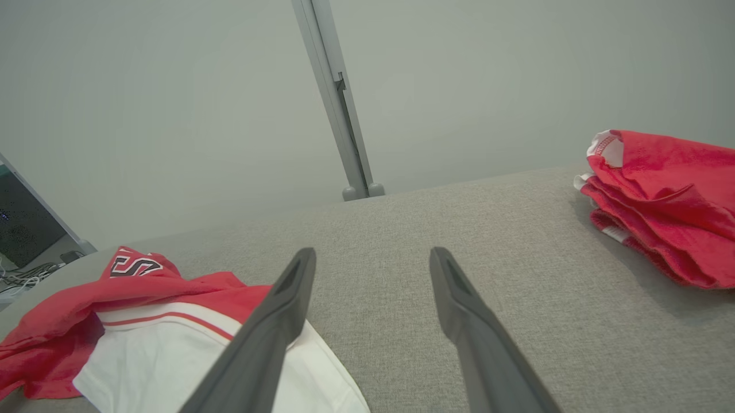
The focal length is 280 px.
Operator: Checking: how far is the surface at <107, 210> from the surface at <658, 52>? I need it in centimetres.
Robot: Approximately 146.2 cm.
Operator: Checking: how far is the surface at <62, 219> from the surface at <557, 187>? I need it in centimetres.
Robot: Approximately 137.5 cm.
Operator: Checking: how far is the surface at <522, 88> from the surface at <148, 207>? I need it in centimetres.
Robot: Approximately 105.6 cm.
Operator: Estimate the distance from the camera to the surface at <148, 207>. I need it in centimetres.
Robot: Approximately 86.1 cm.
